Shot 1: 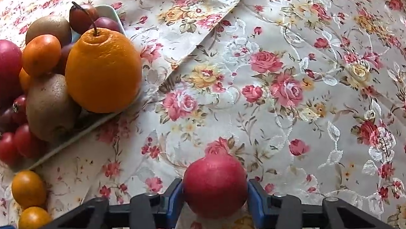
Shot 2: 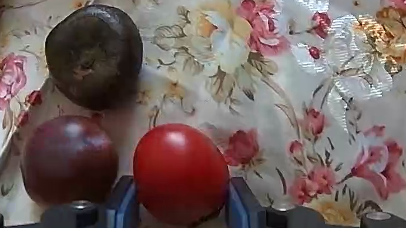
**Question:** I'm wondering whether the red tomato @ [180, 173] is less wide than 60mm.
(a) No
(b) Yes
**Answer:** (b)

